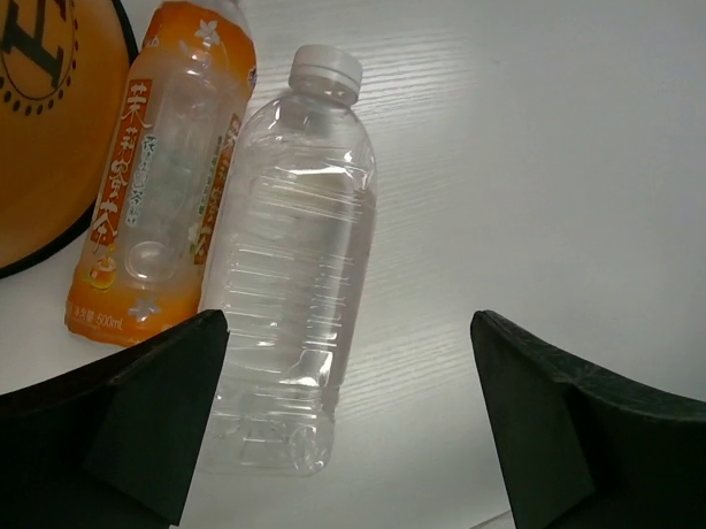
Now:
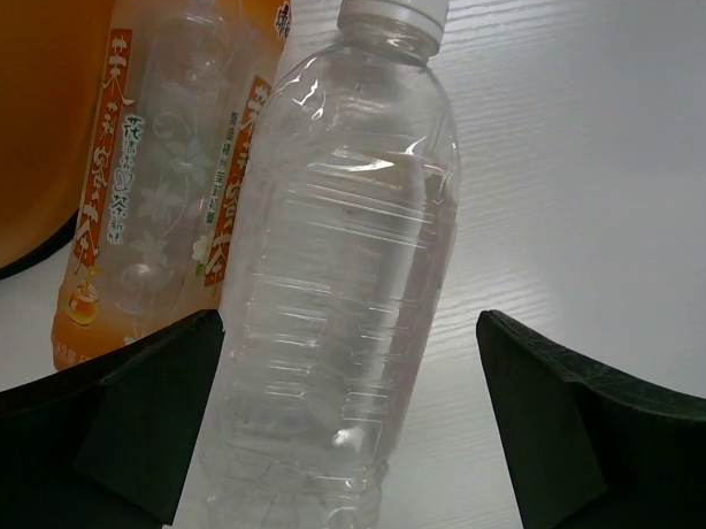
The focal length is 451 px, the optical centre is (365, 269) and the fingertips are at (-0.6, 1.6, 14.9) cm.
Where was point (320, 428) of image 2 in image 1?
[286, 359]
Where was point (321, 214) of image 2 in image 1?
[283, 203]
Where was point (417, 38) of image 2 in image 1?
[344, 91]
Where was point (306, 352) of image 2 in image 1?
[274, 302]
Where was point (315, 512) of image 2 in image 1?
[283, 430]
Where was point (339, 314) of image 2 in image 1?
[299, 272]
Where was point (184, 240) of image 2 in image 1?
[182, 225]
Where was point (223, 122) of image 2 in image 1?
[213, 142]
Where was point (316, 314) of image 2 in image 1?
[281, 273]
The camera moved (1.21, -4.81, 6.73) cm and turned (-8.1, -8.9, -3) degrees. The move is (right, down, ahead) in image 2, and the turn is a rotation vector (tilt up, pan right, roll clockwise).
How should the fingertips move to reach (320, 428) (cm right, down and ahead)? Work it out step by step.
Same point in image 1: (286, 359)
Lens distortion: small
Without the rotation = (286, 359) rotated by (8.1, 8.9, 3) degrees = (355, 291)
Disparity in y = 291 - 428 = -137 px
Pixels from centre = 291 - 269 = 22 px
Depth = (focal length * move down - pixels from centre * move ahead) / disparity = (451 * (-4.81) - 22 * 6.73) / (-137) = (-2169.31 - 148.06) / (-137) = -2317.37 / (-137) = 16.9 cm
Right of the camera = (x - centre x) * depth / focal length = (320 - 365) * 16.9 / 451 = -1.7 cm
Down from the camera = (y - centre y) * depth / focal length = (428 - 269) * 16.9 / 451 = 6.0 cm
From the fingertips = (right, down, depth) - fingertips = (-1.7, 6.0, 16.9) - (-0.6, 1.6, 14.9) = (-1.1, 4.4, 2.0) cm
Between the fingers? no
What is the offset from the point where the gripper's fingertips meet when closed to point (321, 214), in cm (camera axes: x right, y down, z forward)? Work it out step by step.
Same point in image 1: (283, 203)
Lens distortion: small
Without the rotation = (283, 203) rotated by (8.1, 8.9, 3) degrees = (358, 135)
Disparity in y = 135 - 214 = -79 px
Pixels from centre = 135 - 269 = -134 px
Depth = (focal length * move down - pixels from centre * move ahead) / disparity = (451 * (-4.81) - (-134) * 6.73) / (-79) = (-2169.31 - (-901.82)) / (-79) = -1267.49 / (-79) = 16.0 cm
Right of the camera = (x - centre x) * depth / focal length = (321 - 365) * 16.0 / 451 = -1.6 cm
Down from the camera = (y - centre y) * depth / focal length = (214 - 269) * 16.0 / 451 = -2.0 cm
From the fingertips = (right, down, depth) - fingertips = (-1.6, -2.0, 16.0) - (-0.6, 1.6, 14.9) = (-1.0, -3.6, 1.1) cm
Between the fingers? no
